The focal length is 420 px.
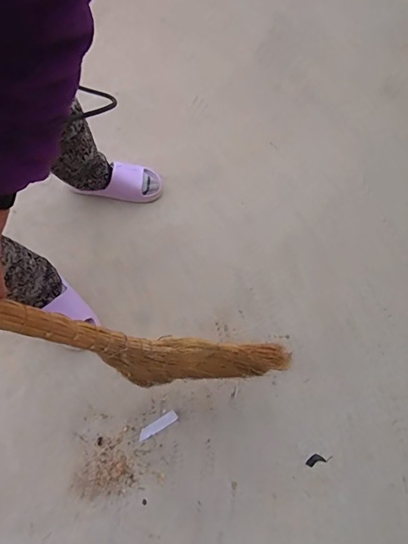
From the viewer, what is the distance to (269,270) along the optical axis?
110.4 cm

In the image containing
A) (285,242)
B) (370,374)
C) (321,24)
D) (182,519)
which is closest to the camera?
(182,519)

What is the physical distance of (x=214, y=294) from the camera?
1086mm

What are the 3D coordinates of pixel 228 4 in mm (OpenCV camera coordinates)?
(87, -967, 1504)

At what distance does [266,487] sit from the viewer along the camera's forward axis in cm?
92.6

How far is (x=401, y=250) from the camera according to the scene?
1.148 m

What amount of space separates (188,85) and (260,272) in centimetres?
69.8

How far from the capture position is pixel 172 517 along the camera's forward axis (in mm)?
910

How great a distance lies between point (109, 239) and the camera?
1.139m

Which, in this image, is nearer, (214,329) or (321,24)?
(214,329)

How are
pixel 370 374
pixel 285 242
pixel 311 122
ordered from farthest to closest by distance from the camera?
pixel 311 122 > pixel 285 242 > pixel 370 374

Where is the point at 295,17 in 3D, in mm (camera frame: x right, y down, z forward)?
(322, -897, 1466)

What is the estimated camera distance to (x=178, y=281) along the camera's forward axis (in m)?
1.097

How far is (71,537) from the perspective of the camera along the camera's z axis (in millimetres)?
888

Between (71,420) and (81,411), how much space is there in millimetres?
29

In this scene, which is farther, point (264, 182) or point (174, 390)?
point (264, 182)

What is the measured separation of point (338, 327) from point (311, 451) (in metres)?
0.300

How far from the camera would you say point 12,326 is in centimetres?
53.3

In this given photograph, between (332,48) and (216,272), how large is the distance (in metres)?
0.887

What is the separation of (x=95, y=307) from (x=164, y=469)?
1.370 feet

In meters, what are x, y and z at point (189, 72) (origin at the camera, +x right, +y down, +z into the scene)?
(-0.047, -0.668, 1.397)

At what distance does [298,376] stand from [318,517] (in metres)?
0.299

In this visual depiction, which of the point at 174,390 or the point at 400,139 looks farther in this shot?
the point at 400,139
